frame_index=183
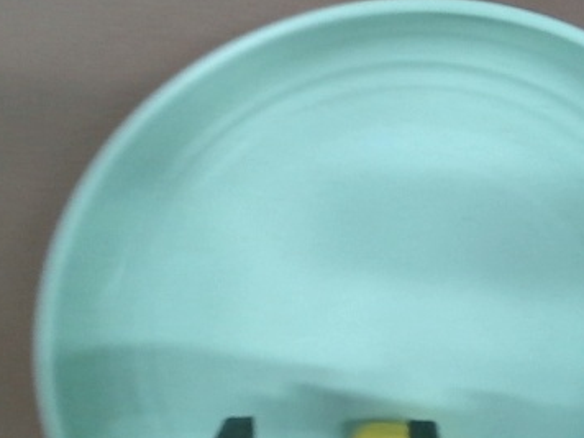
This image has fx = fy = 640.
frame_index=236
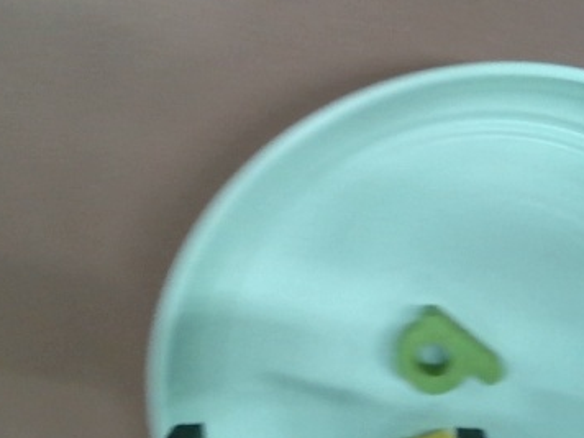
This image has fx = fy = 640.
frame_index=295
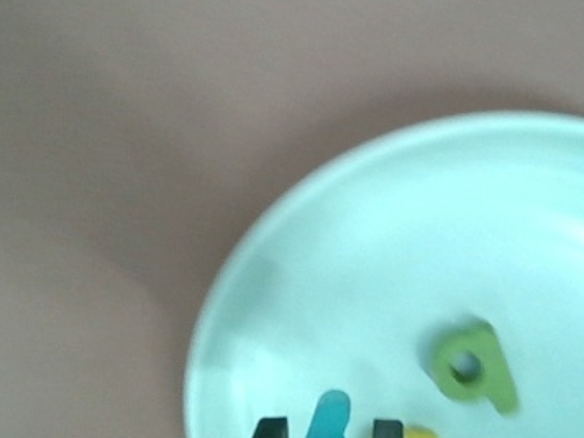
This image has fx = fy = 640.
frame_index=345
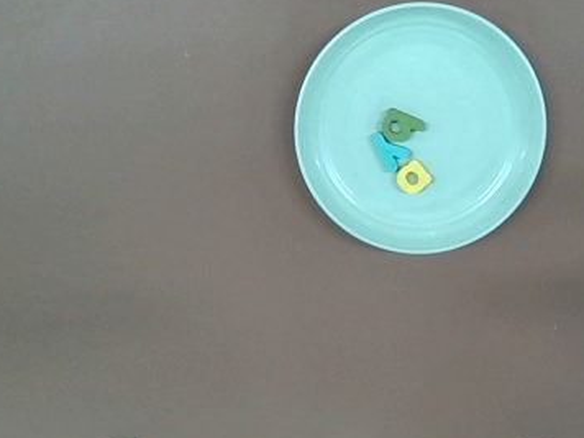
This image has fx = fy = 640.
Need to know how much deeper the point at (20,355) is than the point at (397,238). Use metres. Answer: 0.104
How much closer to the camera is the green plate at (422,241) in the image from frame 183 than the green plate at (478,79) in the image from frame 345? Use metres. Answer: 0.318
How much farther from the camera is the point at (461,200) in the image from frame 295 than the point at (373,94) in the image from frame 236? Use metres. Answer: 0.029
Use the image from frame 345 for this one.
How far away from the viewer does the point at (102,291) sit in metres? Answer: 0.601
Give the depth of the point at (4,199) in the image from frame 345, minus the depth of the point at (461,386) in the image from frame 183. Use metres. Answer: 0.409
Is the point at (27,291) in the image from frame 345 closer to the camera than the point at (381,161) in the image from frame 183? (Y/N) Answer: N
